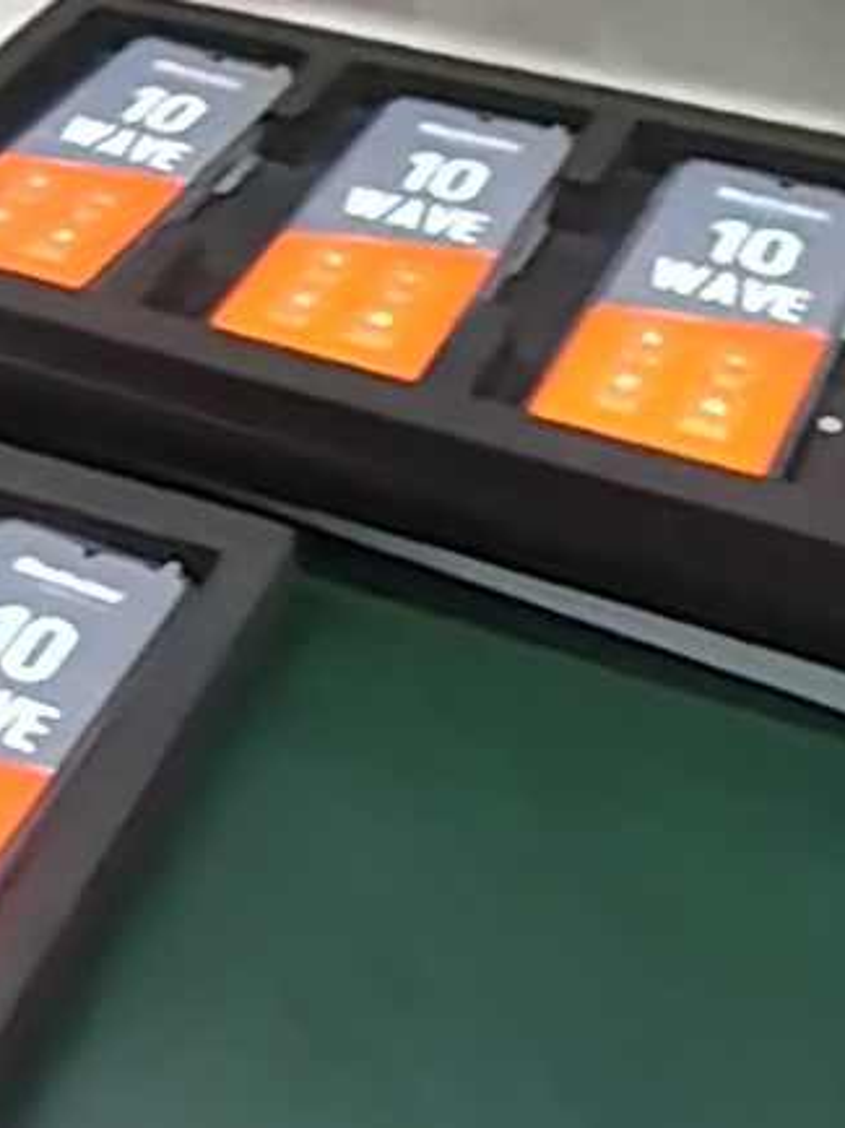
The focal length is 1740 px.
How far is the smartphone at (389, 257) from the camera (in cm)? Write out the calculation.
Opposite edges: (209, 322), (569, 135)
True span across the line of sight ≈ 14.3 cm
Span in the image = √((569 − 209)² + (322 − 135)²) = 406 px
Distance from the camera = focal length × true span / span in the image = 1740 × 14.3 / 406 = 61.3 cm
